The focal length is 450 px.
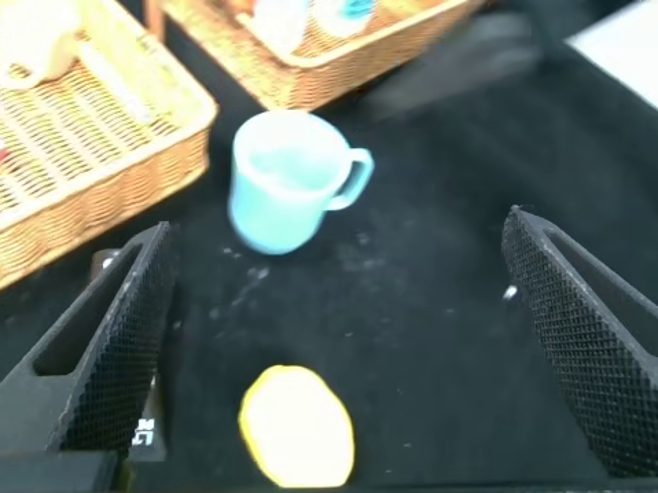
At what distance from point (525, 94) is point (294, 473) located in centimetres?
56.3

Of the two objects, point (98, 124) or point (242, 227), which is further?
point (98, 124)

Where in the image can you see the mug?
(283, 179)

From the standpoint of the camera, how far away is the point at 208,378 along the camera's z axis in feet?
0.99

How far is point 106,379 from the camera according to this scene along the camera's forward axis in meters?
0.08

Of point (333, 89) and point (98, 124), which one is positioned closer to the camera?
point (98, 124)

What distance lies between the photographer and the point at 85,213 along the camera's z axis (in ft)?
0.99

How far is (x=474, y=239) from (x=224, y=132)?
0.872 feet

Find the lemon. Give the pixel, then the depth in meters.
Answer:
[300,426], 0.257 meters

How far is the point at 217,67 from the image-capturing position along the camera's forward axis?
0.46m

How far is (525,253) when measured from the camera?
0.382 ft

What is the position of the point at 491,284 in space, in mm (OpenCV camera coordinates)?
(150, 36, 423)

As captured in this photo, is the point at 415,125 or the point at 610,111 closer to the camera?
the point at 415,125

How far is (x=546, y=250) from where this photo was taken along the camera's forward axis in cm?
10.7

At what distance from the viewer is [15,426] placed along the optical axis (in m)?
0.07

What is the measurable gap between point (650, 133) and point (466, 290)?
440 mm

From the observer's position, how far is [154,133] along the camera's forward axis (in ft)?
1.28

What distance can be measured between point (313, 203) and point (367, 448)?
0.17 metres

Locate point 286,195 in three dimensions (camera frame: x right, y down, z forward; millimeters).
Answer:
(-29, -34, 296)
